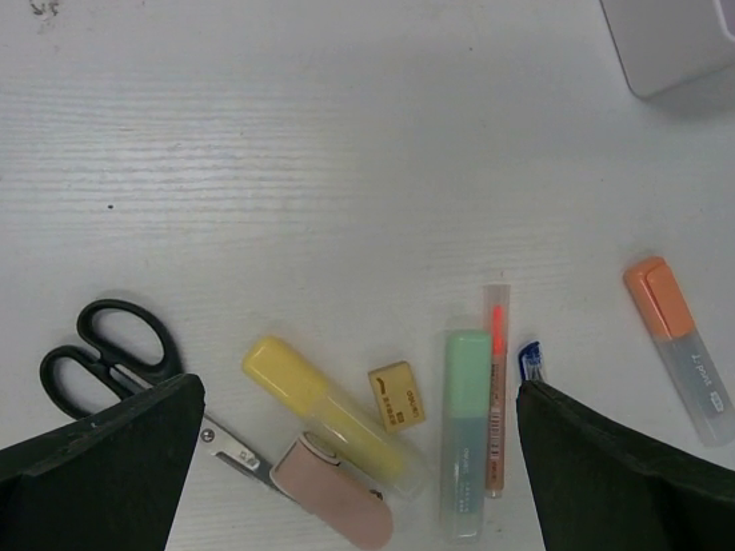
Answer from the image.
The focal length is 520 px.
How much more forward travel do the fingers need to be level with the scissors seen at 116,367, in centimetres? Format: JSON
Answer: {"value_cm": 6.8}
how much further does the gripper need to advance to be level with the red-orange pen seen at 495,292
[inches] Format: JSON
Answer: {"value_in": 4.5}
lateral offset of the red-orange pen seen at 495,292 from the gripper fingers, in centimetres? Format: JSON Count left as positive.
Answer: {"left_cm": -7.0}
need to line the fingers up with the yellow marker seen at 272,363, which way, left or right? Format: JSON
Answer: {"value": "left"}
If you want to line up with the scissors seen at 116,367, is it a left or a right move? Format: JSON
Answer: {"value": "left"}
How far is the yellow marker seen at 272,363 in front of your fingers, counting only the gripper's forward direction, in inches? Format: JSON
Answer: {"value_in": 2.7}
